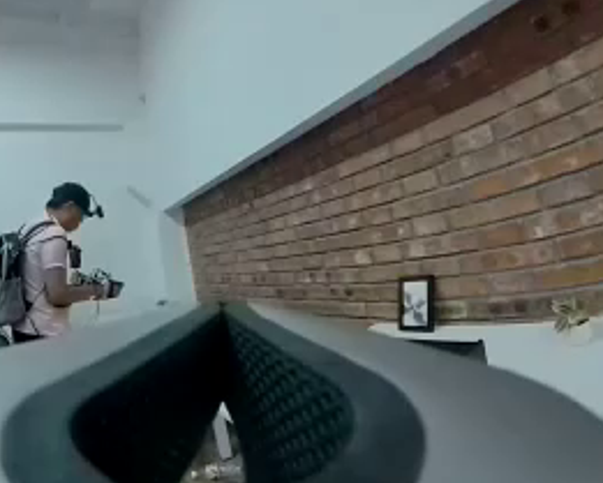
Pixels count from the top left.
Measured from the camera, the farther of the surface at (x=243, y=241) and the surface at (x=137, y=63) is the surface at (x=137, y=63).
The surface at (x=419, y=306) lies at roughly 99 cm from the camera.
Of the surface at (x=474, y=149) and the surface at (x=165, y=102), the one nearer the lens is the surface at (x=474, y=149).
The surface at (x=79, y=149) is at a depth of 211 cm.
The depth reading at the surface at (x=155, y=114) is 220 cm.
